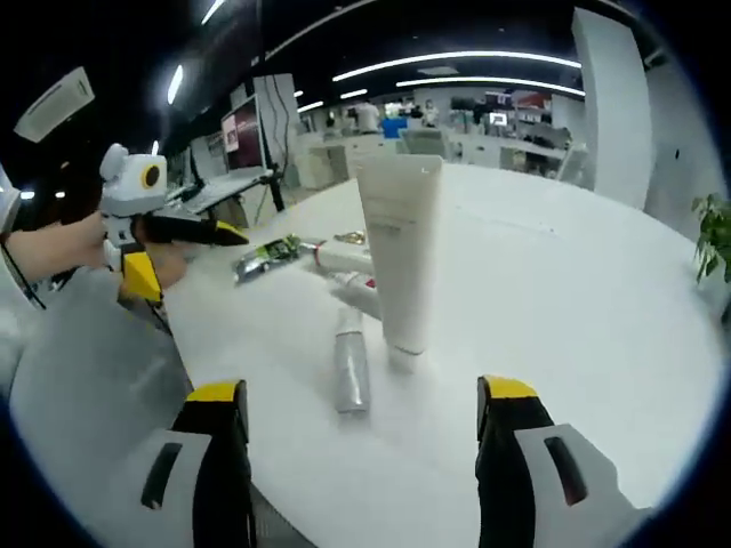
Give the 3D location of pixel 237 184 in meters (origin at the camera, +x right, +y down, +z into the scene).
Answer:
(-0.363, -0.268, 0.612)

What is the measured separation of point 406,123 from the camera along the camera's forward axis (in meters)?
2.440

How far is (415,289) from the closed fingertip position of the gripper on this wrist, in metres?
0.061

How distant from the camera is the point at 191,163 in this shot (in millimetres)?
1152

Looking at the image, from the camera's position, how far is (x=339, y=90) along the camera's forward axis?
14.172 feet

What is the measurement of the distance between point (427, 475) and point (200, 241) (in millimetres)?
329

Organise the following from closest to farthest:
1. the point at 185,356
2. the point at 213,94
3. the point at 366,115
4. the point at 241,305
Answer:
the point at 185,356, the point at 241,305, the point at 213,94, the point at 366,115

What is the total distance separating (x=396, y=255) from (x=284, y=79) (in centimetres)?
534.5

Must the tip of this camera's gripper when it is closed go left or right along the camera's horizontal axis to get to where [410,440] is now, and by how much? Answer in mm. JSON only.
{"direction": "right", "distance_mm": 29}

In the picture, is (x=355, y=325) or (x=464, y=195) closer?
(x=355, y=325)

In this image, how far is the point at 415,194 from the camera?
12.6cm

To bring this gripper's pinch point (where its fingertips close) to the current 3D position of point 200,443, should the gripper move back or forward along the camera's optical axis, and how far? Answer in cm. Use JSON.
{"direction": "back", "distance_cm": 7.6}

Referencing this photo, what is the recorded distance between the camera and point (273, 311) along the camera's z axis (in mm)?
327

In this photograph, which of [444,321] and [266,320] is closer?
[444,321]

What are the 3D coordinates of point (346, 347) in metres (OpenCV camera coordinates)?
(-0.013, 0.068, 0.222)

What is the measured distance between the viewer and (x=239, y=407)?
0.260ft

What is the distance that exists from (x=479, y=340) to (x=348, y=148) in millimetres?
3052

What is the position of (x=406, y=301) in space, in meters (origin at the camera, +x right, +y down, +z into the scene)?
(0.032, 0.019, 0.169)

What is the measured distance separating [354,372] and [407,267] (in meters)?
0.110

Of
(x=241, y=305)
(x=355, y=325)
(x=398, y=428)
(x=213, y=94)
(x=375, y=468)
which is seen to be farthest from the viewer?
(x=213, y=94)

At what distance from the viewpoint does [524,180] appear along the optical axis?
0.689 m

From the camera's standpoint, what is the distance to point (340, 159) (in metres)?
3.150

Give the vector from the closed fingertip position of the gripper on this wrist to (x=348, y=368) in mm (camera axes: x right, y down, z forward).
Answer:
(-22, 28, 79)

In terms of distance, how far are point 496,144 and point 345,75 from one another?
4338mm

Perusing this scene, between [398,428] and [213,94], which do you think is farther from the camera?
[213,94]

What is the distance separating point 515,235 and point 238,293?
517mm

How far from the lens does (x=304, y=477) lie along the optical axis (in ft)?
0.468
